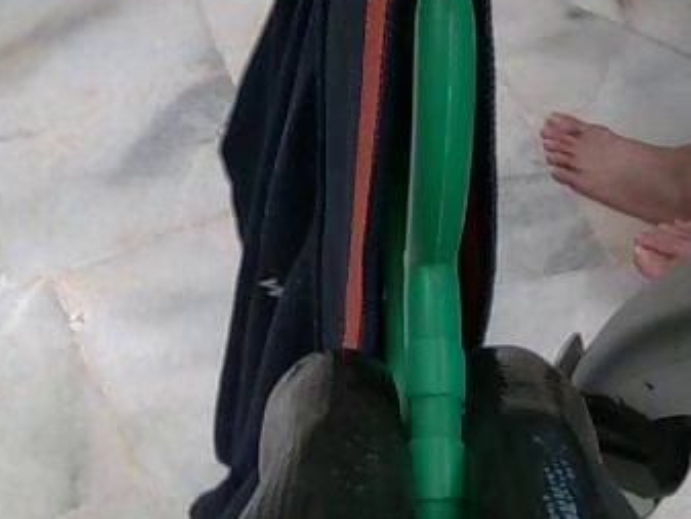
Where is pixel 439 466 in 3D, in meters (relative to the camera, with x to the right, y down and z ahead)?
(0.009, 0.019, 0.074)

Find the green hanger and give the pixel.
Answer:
(431,249)

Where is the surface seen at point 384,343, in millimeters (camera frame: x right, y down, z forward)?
(5, 10, 100)

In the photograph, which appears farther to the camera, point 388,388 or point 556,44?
point 556,44

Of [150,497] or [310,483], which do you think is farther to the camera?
[150,497]

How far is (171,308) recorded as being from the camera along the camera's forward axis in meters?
0.871

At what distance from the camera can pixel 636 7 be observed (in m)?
1.148

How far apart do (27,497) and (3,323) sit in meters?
0.184

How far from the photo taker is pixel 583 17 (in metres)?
1.129

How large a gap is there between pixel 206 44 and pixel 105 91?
0.449 ft

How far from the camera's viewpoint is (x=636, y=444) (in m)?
0.439

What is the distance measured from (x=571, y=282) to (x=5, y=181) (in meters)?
0.641

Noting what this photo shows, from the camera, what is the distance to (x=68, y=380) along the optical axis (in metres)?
0.823

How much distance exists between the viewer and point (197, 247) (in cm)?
90.8

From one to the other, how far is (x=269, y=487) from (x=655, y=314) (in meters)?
0.373

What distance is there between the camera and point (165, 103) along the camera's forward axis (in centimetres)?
98.8

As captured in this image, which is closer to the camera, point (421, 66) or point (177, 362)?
point (421, 66)

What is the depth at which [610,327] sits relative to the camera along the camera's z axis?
0.453 meters
